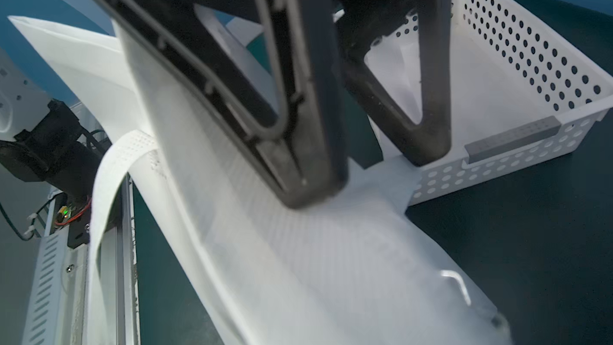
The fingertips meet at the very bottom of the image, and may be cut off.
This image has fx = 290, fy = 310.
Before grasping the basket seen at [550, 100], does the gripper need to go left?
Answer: nope
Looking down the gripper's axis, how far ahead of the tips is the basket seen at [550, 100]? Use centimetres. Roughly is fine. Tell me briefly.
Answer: Still 27 centimeters.
